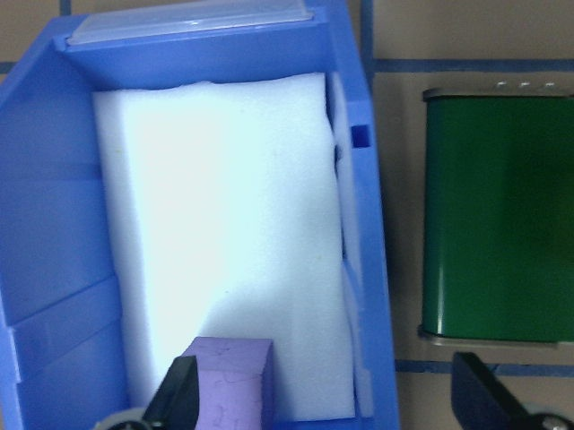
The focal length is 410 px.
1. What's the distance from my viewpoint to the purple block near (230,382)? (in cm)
24.9
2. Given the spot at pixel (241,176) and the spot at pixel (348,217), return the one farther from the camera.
spot at pixel (241,176)
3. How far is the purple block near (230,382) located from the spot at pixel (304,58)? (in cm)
21.4
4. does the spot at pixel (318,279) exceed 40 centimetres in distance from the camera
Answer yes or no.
No.
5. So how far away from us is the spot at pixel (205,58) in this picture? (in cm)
27.8
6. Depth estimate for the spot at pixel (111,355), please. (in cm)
29.8
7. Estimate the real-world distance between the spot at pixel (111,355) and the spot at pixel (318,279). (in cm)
15.9
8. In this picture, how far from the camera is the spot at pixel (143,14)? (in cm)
27.3
